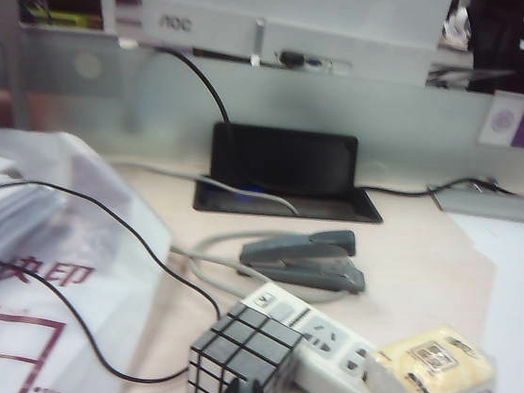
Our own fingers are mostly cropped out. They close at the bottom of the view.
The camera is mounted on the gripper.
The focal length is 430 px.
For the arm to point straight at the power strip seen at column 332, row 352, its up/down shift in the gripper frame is 170 millimeters down.
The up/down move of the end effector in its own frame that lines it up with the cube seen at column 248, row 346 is 139 millimeters down.
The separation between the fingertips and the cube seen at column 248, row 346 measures 202 millimeters.
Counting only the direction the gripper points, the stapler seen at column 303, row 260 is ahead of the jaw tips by 299 millimeters.
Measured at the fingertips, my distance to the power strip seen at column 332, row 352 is 243 millimeters.
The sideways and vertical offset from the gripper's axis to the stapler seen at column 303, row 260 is 23 millimeters right and 176 millimeters down.
